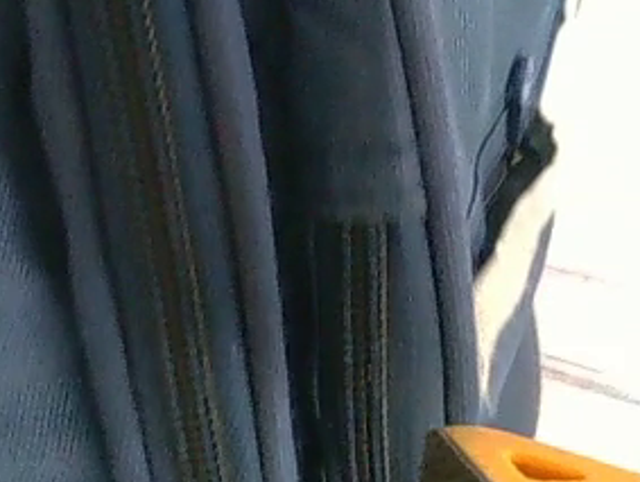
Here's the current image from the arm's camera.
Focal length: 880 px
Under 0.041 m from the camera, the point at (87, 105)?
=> No.
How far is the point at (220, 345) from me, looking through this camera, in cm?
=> 10.9 cm.
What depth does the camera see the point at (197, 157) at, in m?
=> 0.096 m.
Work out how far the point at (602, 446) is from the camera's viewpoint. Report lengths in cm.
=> 68.5 cm.
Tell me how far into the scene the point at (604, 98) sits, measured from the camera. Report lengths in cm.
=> 67.9 cm.
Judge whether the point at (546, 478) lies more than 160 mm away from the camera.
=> No.
